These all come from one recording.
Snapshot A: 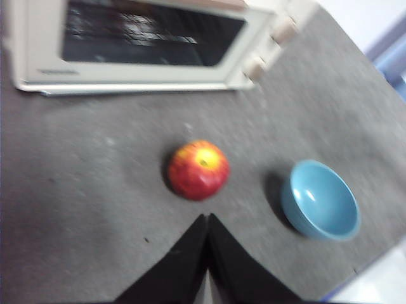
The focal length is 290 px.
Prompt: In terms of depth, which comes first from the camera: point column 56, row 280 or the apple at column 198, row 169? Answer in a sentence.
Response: Depth-wise, of point column 56, row 280 and the apple at column 198, row 169, the nearer is point column 56, row 280.

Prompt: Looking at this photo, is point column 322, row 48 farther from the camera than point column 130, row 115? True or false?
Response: True.

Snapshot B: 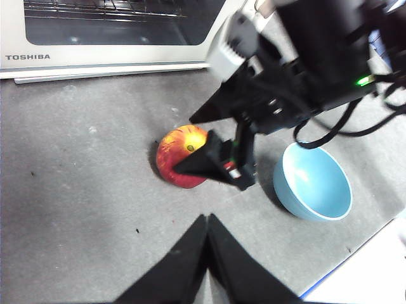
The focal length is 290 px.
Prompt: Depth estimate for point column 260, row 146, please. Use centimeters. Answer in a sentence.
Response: The photo places point column 260, row 146 at a depth of 48.2 cm.

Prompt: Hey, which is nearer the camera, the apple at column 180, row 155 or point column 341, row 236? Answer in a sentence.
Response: For the apple at column 180, row 155 versus point column 341, row 236, closer to the camera is the apple at column 180, row 155.

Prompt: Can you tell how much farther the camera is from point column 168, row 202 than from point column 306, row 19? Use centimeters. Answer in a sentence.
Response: The distance from the camera to point column 168, row 202 minus the distance to point column 306, row 19 comes out to 15.0 cm.

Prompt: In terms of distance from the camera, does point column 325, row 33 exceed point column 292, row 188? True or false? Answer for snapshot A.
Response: True.

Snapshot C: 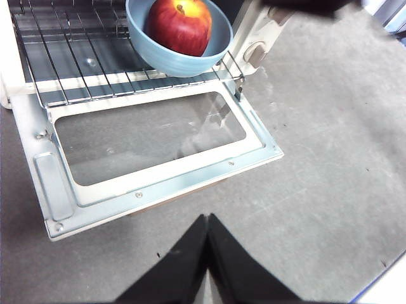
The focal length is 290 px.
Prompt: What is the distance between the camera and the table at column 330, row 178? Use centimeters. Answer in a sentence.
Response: Along the camera's viewing axis, the table at column 330, row 178 is 47.2 cm out.

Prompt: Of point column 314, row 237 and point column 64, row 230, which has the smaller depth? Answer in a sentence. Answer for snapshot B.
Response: Of point column 314, row 237 and point column 64, row 230, nearest the camera position is point column 64, row 230.

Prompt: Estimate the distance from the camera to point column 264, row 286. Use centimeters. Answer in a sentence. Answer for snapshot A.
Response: The estimated depth of point column 264, row 286 from the camera is 6.9 cm.

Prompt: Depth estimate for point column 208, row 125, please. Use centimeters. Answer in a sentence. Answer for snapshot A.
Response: The scene depth at point column 208, row 125 is 47.6 cm.

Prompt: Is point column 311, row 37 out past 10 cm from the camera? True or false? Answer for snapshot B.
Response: True.

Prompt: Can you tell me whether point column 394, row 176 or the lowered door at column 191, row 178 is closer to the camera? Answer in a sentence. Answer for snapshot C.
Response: Between point column 394, row 176 and the lowered door at column 191, row 178, the one that comes first in depth is the lowered door at column 191, row 178.

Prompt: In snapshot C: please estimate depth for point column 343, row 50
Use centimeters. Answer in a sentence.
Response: Measured from the camera, point column 343, row 50 is 73.0 cm away.

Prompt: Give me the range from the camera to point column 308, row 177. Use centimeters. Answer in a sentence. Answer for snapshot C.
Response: From where the picture was taken, point column 308, row 177 is about 45.6 cm away.

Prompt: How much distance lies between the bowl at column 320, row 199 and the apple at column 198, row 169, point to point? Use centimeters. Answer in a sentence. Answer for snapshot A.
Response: The 3D distance between the bowl at column 320, row 199 and the apple at column 198, row 169 comes to 23.9 cm.

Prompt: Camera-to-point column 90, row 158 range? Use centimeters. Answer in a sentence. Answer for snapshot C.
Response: The range from the camera to point column 90, row 158 is 34.7 cm.

